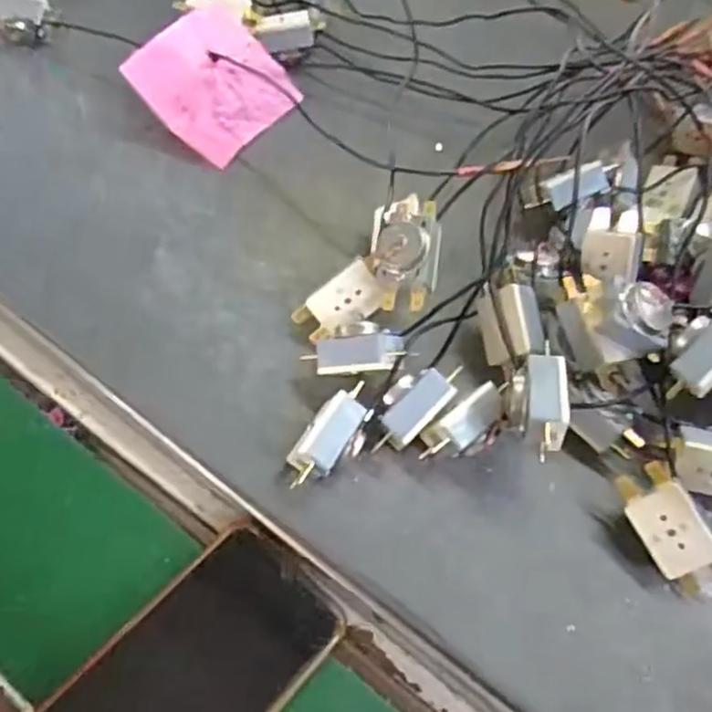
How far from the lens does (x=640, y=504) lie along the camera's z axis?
1.059 ft

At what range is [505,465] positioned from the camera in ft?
1.162

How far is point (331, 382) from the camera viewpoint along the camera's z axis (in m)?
0.362

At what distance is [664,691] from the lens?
0.993ft

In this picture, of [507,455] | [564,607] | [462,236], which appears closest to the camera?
[564,607]

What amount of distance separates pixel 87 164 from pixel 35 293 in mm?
102

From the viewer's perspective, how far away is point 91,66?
0.489m

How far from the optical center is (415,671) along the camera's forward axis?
0.330 metres

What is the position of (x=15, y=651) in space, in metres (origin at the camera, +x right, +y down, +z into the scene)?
(-0.163, 0.142, 0.332)

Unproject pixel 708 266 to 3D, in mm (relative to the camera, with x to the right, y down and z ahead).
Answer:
(185, -47, 363)

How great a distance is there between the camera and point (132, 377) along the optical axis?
36.8cm

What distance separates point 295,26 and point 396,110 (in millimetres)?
96

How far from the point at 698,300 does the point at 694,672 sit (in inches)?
7.16

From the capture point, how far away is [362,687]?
327 millimetres

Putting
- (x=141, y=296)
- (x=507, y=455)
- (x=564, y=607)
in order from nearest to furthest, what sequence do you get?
(x=564, y=607) < (x=507, y=455) < (x=141, y=296)

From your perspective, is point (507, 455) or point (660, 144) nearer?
point (507, 455)

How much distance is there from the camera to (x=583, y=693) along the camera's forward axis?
0.302 metres

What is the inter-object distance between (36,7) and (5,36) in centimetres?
3.3

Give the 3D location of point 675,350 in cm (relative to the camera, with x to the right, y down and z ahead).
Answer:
(15.4, -0.3, 33.2)

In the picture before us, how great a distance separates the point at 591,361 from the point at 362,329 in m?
0.116

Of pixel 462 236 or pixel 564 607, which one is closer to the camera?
pixel 564 607

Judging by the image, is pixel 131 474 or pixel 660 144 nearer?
pixel 131 474

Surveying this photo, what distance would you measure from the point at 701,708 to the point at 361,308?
0.241 m
